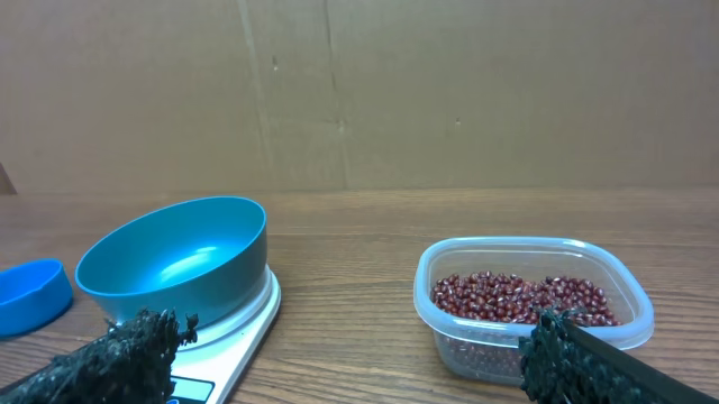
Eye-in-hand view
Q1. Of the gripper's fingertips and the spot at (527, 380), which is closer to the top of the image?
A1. the gripper's fingertips

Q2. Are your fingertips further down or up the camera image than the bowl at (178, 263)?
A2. down

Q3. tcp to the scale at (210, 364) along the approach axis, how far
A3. around 14.5 centimeters

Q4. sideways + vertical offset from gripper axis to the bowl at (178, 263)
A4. 20.2 centimeters left, then 16.2 centimeters down

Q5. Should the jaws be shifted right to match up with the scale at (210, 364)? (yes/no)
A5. no

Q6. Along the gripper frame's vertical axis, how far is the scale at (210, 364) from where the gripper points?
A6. 17.9 centimeters down

